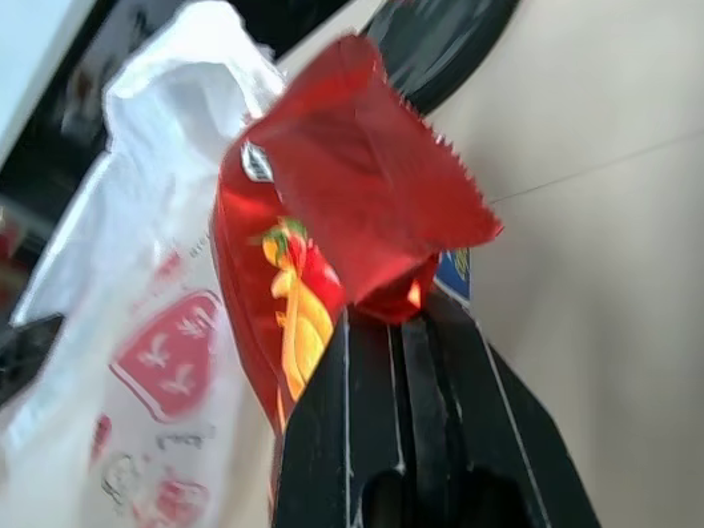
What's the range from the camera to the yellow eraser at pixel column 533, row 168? There isn't a yellow eraser in this view.
